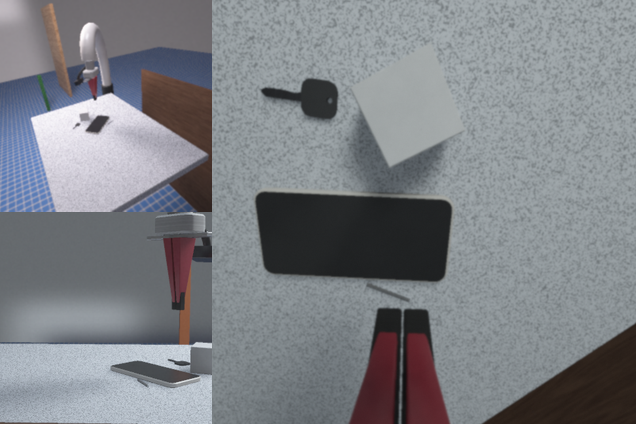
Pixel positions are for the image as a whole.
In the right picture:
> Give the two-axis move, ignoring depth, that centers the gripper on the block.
right by 0.1 in, then up by 3.2 in
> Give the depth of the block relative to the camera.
5.4 in
